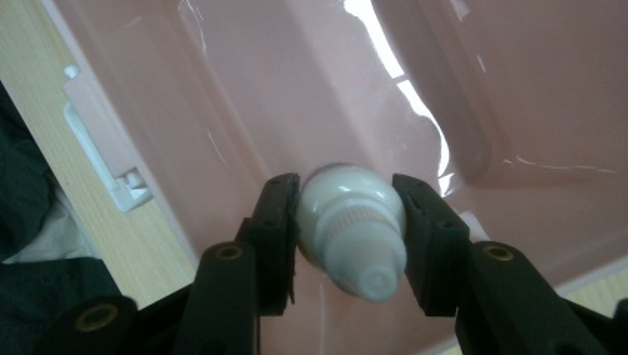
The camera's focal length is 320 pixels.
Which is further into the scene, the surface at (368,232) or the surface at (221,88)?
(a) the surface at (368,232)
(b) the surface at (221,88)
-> (b) the surface at (221,88)
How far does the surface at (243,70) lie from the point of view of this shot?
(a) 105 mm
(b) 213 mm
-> (b) 213 mm
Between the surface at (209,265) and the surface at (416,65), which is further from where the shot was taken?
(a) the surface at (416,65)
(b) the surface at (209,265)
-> (a) the surface at (416,65)
